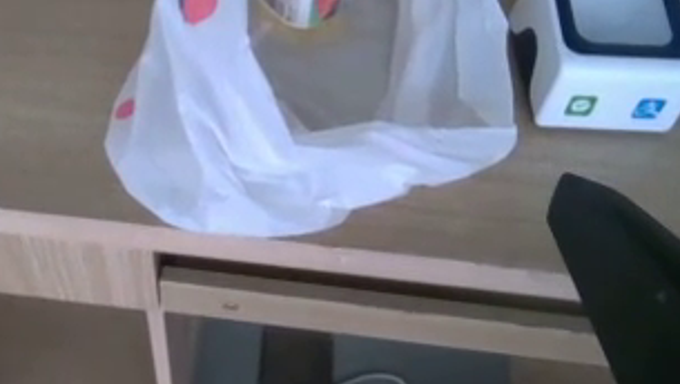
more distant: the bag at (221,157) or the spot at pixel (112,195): The spot at pixel (112,195)
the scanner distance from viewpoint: 54 centimeters
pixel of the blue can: No blue can in this image
